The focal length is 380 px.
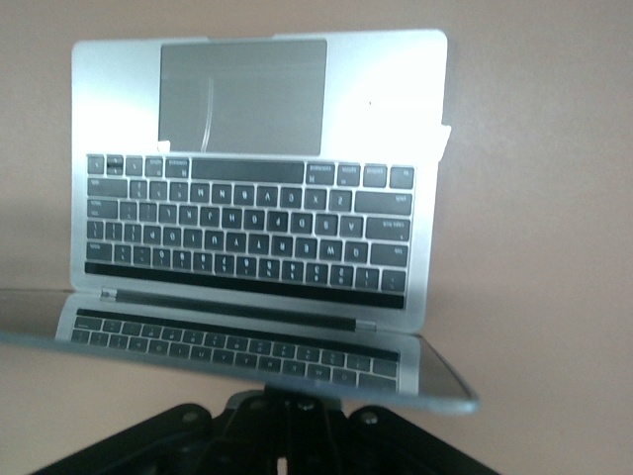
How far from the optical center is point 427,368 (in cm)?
20.9

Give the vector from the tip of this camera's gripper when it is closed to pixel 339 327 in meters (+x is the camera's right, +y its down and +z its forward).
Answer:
(0.026, 0.006, 0.122)

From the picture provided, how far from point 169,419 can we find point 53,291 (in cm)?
30.6

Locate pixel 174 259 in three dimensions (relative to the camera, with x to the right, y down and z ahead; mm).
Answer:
(-117, 17, 309)

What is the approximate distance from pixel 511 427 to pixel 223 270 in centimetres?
24.2

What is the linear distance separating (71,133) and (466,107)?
1.066 feet

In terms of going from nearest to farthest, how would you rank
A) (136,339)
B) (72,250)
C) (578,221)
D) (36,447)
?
(136,339) < (578,221) < (72,250) < (36,447)

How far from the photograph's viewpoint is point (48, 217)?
1.118ft

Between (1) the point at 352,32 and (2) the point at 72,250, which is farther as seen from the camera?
(2) the point at 72,250

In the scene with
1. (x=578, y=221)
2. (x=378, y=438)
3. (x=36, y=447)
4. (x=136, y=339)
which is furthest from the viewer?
(x=36, y=447)

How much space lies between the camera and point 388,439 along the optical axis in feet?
0.33

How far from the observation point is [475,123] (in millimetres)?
265

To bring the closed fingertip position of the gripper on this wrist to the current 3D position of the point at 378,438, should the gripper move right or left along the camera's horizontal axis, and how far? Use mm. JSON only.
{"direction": "right", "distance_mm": 26}

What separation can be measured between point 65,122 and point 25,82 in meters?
0.06

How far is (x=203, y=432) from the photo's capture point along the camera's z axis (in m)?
0.11

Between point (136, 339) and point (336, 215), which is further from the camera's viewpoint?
point (336, 215)

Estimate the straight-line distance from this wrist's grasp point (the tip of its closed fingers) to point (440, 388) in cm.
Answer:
6.8

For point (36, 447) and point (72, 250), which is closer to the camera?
point (72, 250)

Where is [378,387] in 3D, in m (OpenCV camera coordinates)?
(0.026, 0.065, 0.168)

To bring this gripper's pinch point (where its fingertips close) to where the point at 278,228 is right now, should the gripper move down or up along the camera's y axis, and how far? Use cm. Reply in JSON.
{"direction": "up", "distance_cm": 6.8}

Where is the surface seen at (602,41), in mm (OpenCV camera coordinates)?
(184, -128, 246)

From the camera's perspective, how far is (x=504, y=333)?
0.883 ft

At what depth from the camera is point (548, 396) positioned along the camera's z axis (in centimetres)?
26.6

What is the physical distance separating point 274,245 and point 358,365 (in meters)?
0.13

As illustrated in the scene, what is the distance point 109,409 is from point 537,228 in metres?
0.38

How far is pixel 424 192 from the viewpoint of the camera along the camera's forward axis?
0.27 meters

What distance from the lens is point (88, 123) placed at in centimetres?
31.9
